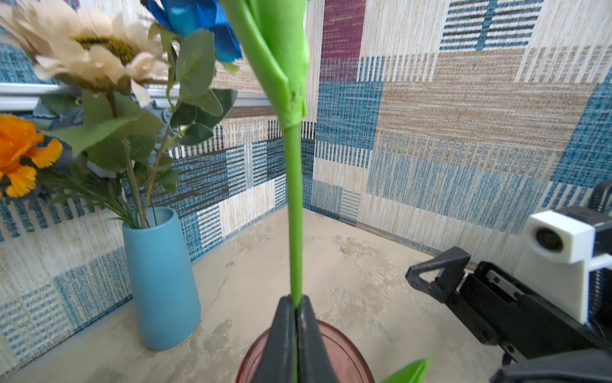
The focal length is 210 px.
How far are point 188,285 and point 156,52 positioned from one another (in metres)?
0.337

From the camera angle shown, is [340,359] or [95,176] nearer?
[340,359]

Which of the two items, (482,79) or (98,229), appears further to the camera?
(482,79)

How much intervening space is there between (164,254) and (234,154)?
368mm

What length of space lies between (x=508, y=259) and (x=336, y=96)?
25.76 inches

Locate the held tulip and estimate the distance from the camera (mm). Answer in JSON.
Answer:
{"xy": [295, 216], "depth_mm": 74}

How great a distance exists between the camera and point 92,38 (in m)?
0.164

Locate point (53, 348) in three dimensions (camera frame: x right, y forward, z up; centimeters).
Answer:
(-42.2, 37.4, -26.9)

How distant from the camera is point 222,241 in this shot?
67.0 centimetres

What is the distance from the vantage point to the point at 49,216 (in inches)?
13.76

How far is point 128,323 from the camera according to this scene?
407 millimetres

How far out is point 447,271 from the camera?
25.5cm

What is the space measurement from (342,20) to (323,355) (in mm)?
782

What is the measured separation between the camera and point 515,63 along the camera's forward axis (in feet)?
1.530

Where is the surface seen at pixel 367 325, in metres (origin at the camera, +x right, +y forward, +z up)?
(0.146, 0.426, -0.261)

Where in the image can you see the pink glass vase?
(345, 351)

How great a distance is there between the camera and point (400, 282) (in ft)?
1.725

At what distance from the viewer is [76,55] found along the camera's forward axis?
128mm

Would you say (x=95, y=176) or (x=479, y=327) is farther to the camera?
(x=95, y=176)
